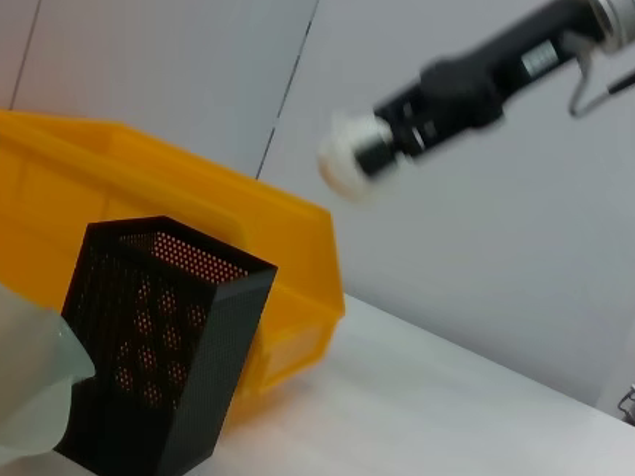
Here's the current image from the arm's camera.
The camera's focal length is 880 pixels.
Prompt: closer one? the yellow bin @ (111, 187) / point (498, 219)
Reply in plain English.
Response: The yellow bin @ (111, 187), by the look of it.

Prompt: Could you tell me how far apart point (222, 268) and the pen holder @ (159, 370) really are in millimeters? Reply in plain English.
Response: They're about 79mm apart.

